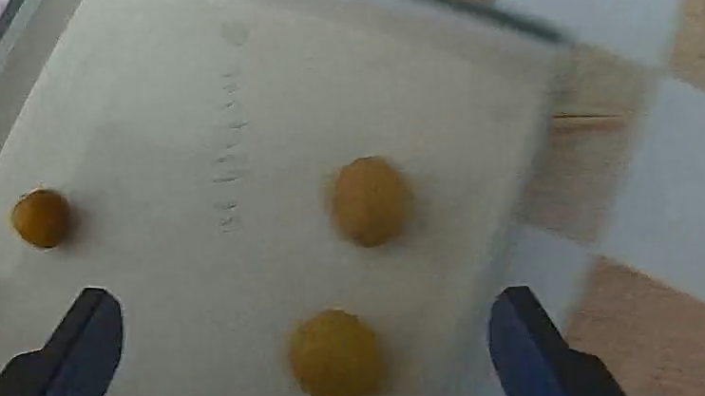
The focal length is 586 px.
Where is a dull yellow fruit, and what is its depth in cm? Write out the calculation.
Position in the image: (335, 357)
Opposite edges: (293, 379), (382, 338)
Apparent span = √((382 − 293)² + (379 − 338)²) = 98 px
Real span ≈ 2.7 cm
Distance from the camera = focal length × real span / apparent span = 586 × 2.7 / 98 = 16.1 cm
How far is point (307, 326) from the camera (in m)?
0.15
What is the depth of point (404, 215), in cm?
16.3
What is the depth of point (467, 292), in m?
0.16
